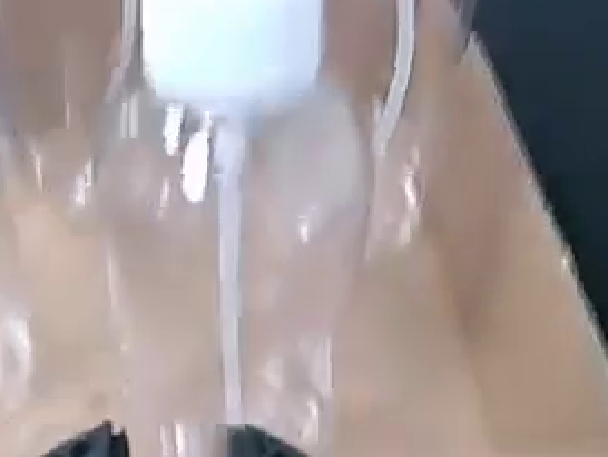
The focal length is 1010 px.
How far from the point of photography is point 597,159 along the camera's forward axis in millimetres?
253

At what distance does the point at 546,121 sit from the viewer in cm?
26.1

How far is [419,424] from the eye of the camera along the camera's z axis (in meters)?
0.208

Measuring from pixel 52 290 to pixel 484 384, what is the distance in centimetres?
9.6

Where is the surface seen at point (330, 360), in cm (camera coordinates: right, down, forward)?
(0.6, 2.8, 21.5)

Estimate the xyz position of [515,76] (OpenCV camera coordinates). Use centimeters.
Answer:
(5.4, -3.9, 27.0)

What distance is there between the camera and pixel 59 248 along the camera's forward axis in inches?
9.10

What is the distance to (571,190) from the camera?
0.247 meters

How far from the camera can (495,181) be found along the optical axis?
0.201 metres

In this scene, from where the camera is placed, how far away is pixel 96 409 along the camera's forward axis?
8.00 inches

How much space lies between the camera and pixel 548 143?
25.6 cm

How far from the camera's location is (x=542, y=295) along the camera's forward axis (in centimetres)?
18.2

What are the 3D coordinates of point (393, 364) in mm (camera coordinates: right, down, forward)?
(19, 29, 217)

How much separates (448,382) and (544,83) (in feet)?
0.306

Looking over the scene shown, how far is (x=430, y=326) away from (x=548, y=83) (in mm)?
82
